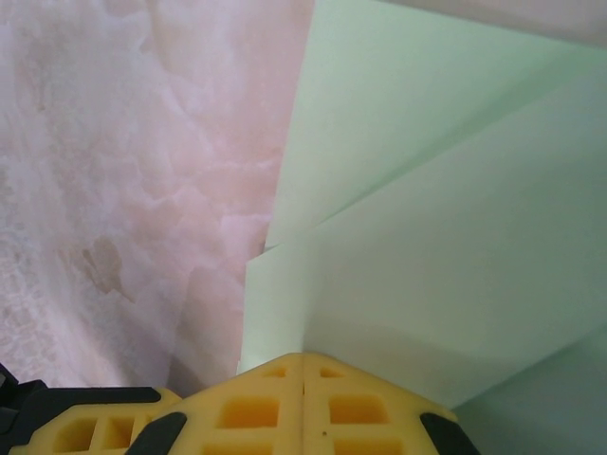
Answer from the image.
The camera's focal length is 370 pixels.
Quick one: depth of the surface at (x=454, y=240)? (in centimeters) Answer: 6.3 centimeters
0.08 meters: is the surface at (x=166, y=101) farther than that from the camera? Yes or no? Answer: Yes
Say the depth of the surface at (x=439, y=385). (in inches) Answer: 2.8 inches
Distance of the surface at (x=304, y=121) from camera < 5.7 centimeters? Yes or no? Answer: No
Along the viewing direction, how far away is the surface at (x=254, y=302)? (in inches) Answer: 4.0 inches
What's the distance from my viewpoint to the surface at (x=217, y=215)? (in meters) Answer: 0.102 meters
